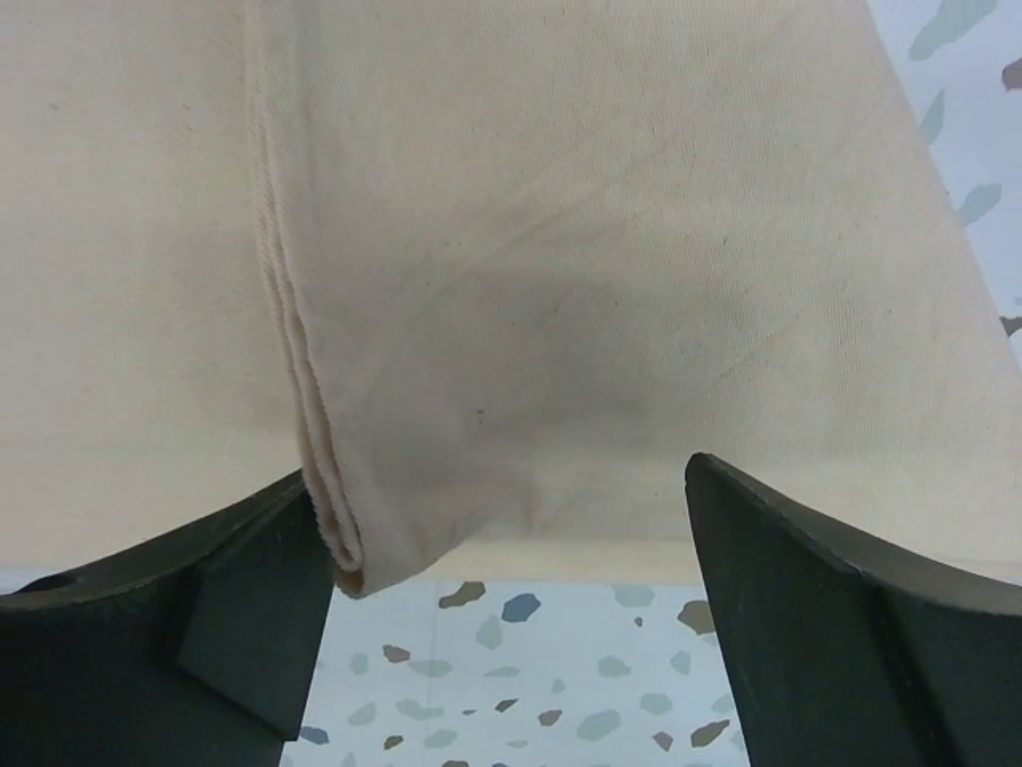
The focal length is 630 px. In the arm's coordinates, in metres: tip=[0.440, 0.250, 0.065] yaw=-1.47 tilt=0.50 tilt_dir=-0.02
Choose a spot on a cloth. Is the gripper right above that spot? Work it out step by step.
Cloth: at (586, 243)
Where the gripper would land: (511, 414)
Gap right in the picture ≈ 0.020 m
Gap up in the picture ≈ 0.047 m
Picture right, in the arm's axes = (cos(yaw), sin(yaw)) = (cos(-1.47), sin(-1.47)) = (0.101, -0.995)
Picture up, in the arm's axes = (-sin(yaw), cos(yaw)) = (0.995, 0.101)
Move = gap right × picture right + gap up × picture up = 0.020 × (0.101, -0.995) + 0.047 × (0.995, 0.101) = (0.049, -0.015) m
New position = tip + move = (0.440, 0.250) + (0.049, -0.015) = (0.489, 0.235) m
Distance to move = √(0.049² + (-0.015)²) = 0.051 m
Lined up (within 0.02 m)? 0.051 ≥ 0.02, so no
